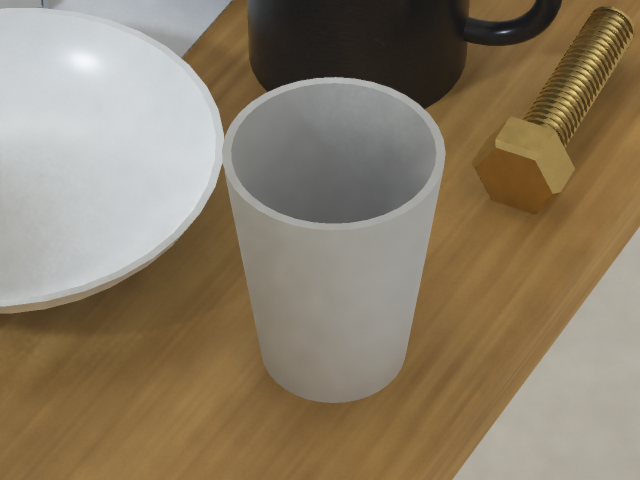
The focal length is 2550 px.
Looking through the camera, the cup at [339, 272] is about 83.0 cm away.
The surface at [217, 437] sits 87.8 cm from the camera.
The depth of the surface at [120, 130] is 97.4 cm.
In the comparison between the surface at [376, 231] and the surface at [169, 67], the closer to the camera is the surface at [376, 231].
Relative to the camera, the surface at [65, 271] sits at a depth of 92.7 cm.
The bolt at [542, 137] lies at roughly 93.8 cm from the camera.
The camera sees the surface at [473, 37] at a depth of 99.6 cm.
